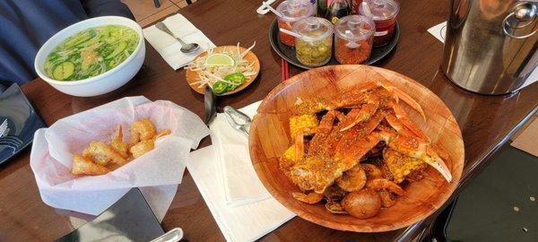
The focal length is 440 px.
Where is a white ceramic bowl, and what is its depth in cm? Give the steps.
Location: (101, 79)
Endpoints: (36, 71), (144, 51)
Apparent size = √((144 - 36)² + (71 - 51)²) = 110 px
True size ≈ 21.1 cm
Depth = focal length · true size / apparent size = 440 · 21.1 / 110 = 84.4 cm
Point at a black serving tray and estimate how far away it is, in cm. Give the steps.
Location: (293, 60)
Endpoints: (271, 46), (393, 49)
Apparent size = √((393 - 271)² + (49 - 46)²) = 122 px
True size ≈ 25.3 cm
Depth = focal length · true size / apparent size = 440 · 25.3 / 122 = 91.2 cm
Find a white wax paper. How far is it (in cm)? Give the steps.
Location: (124, 177)
Endpoints: (34, 174), (208, 133)
Apparent size = √((208 - 34)² + (174 - 133)²) = 179 px
True size ≈ 29.8 cm
Depth = focal length · true size / apparent size = 440 · 29.8 / 179 = 73.3 cm
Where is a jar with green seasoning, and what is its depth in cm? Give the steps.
Location: (313, 41)
Endpoints: (313, 17), (314, 66)
Apparent size = √((314 - 313)² + (66 - 17)²) = 49 px
True size ≈ 9.7 cm
Depth = focal length · true size / apparent size = 440 · 9.7 / 49 = 87.1 cm
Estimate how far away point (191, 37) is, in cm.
99.0
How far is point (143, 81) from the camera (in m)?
0.911
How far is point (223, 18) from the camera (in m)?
1.036
